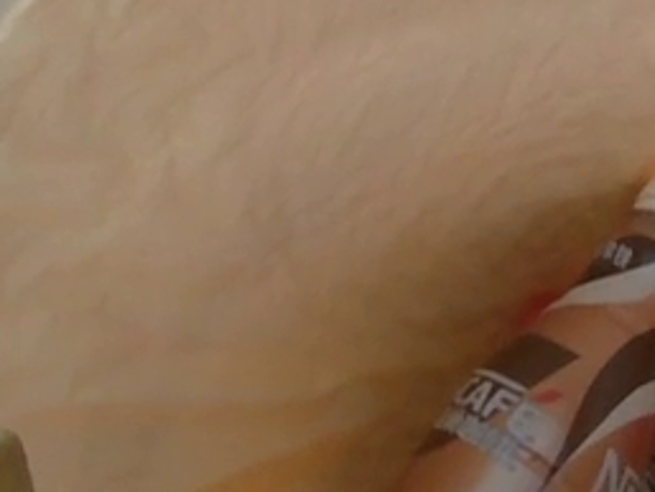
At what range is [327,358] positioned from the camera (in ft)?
0.928

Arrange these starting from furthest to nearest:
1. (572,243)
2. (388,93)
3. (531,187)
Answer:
(572,243) → (531,187) → (388,93)

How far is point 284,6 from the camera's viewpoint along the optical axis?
20.3 cm

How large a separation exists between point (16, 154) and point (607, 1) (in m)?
0.134

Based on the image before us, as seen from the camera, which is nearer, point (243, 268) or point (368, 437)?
point (243, 268)

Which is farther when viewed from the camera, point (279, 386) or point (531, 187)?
point (531, 187)

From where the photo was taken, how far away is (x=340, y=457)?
0.298m

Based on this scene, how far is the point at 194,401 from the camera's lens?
24.4 centimetres

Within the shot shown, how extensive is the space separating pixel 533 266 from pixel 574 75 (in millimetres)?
100

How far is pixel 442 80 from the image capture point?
24.1 centimetres

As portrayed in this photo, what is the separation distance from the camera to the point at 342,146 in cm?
24.3

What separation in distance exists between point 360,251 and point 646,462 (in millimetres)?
100

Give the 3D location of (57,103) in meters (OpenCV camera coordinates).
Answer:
(-0.048, -0.026, 0.186)

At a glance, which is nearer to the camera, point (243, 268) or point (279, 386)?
point (243, 268)

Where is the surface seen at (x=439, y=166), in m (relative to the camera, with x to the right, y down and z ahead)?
(0.030, -0.021, 0.269)

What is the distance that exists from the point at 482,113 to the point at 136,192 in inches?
3.76

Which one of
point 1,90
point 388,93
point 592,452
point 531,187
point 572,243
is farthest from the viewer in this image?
point 572,243

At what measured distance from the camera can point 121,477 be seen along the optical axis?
0.226 meters

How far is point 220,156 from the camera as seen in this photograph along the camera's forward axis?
22.1cm

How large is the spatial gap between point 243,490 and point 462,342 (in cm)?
10.7

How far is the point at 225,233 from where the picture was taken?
23.4cm

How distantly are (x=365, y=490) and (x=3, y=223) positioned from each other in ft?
0.527

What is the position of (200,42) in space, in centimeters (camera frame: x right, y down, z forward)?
(-2.5, -4.0, 19.8)
